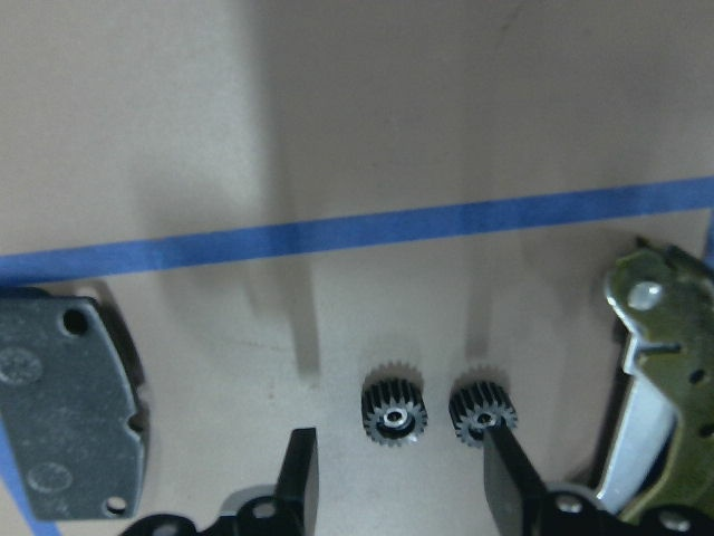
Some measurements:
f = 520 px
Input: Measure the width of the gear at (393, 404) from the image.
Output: 0.021 metres
